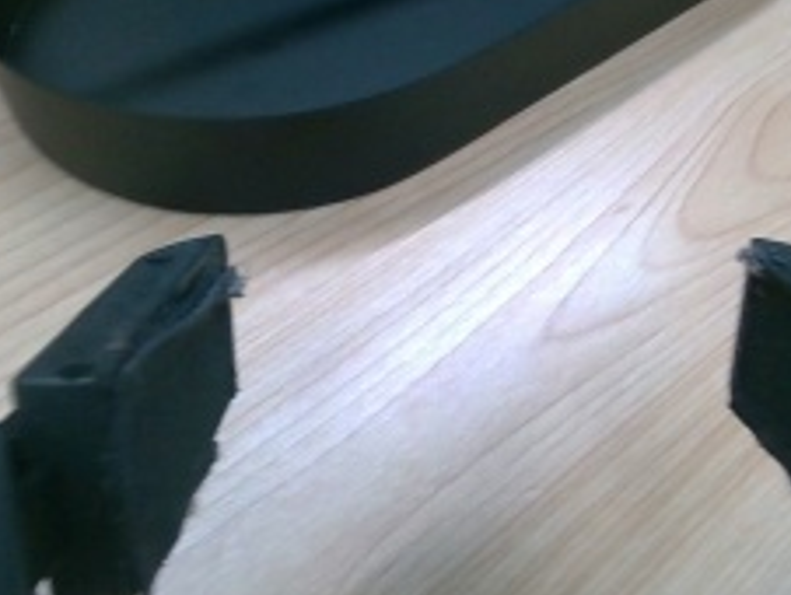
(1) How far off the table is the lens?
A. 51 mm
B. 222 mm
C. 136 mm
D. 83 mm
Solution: C
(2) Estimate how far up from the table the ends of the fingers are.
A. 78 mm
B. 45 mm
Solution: B
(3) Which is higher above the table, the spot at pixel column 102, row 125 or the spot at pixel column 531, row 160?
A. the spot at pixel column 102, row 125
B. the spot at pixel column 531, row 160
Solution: A
